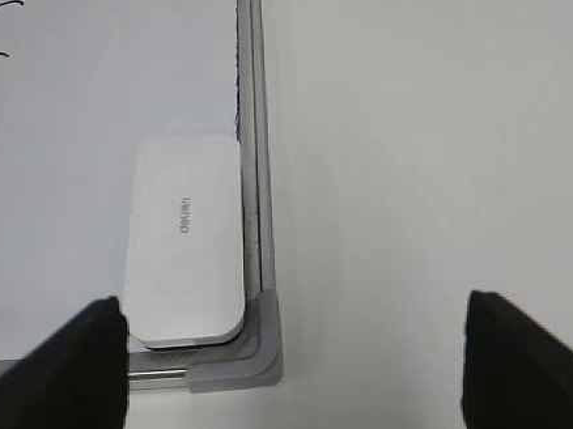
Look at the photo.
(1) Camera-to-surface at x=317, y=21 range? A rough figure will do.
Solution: I'd say 49 centimetres.
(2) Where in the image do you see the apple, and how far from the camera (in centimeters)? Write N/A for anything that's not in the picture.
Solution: N/A
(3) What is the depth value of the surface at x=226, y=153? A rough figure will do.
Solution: Estimated at 39 centimetres.
